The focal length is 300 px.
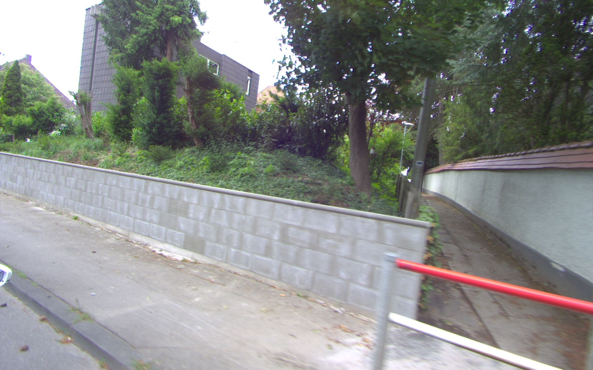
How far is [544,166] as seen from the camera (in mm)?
5364

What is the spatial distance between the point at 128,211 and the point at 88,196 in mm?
1630

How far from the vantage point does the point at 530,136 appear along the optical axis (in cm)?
644

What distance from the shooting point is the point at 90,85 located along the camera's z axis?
62.1 ft

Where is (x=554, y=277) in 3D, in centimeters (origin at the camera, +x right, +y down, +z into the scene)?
(399, 126, 473)

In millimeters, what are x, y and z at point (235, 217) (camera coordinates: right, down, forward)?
(-941, 356, 4582)

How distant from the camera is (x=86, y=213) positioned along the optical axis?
22.5 feet

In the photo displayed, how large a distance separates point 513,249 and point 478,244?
0.72 meters

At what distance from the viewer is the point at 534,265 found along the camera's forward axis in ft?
18.0

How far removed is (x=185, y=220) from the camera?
203 inches

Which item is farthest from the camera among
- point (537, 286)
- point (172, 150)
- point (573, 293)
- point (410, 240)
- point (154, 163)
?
point (172, 150)

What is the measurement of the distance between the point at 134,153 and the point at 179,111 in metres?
2.21

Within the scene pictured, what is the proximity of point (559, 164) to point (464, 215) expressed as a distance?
683 cm

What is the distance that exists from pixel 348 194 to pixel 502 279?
10.7 feet

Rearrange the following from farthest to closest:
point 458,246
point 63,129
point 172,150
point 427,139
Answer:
point 63,129, point 172,150, point 427,139, point 458,246

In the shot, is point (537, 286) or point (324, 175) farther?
point (324, 175)

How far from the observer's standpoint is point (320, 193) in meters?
6.32

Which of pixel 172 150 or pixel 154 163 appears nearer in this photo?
pixel 154 163

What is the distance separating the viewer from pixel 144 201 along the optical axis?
5.77m

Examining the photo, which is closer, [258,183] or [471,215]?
[258,183]

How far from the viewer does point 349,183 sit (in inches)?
295

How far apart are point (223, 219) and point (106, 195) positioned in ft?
11.2

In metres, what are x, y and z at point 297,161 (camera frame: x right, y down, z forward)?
(0.00, -0.81, 8.07)
